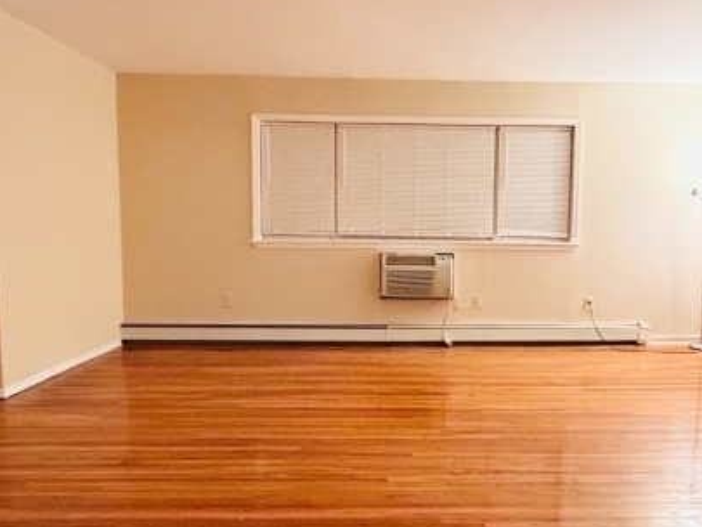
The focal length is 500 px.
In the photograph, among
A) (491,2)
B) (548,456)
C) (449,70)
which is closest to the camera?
(548,456)

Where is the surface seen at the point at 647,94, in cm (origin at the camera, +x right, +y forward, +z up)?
(280, 443, 157)

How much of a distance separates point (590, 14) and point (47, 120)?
372 centimetres

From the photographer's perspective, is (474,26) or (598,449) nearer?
(598,449)

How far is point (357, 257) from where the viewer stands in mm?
4765

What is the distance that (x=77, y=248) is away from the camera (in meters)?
4.25

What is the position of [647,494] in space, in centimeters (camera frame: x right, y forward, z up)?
(123, 189, -95)

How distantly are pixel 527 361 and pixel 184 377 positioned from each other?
2.70 metres

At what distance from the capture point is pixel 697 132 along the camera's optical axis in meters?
4.38

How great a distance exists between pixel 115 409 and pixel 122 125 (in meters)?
2.76

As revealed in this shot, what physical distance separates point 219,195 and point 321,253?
1.07m

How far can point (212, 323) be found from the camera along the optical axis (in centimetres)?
484

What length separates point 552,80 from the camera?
447 cm

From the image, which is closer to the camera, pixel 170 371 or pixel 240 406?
pixel 240 406

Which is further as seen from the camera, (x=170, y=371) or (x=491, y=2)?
(x=170, y=371)

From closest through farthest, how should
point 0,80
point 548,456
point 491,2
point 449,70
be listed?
point 548,456
point 491,2
point 0,80
point 449,70

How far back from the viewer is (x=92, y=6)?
329 centimetres

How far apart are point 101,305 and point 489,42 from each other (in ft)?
12.5

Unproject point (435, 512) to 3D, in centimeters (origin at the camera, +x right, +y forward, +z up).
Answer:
(34, 186, -95)

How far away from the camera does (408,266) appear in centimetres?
461

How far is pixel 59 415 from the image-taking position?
311 cm

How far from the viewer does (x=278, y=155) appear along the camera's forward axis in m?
4.82

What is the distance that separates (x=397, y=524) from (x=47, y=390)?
2.79m
